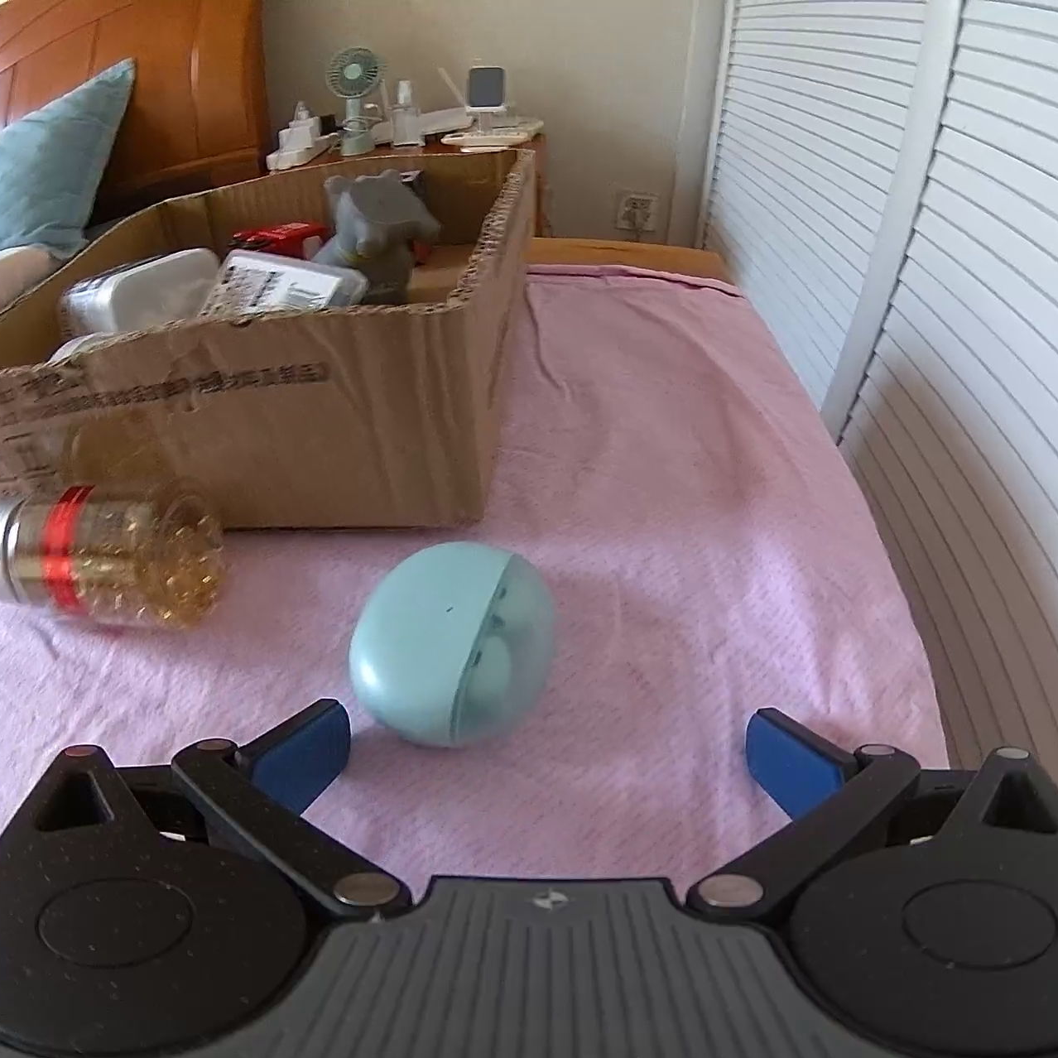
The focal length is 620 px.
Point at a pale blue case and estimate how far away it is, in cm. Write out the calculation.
Position in the image: (450, 642)
Edges: (358, 618), (548, 670)
Size in pixels = sqrt((548 - 358)^2 + (670 - 618)^2) = 197 px
Physical size: about 4.8 cm
Distance from the camera = focal length * physical size / size in pixels = 620 * 4.8 / 197 = 15.1 cm
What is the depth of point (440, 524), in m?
0.18
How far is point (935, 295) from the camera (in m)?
0.37
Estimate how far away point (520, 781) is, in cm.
14.2
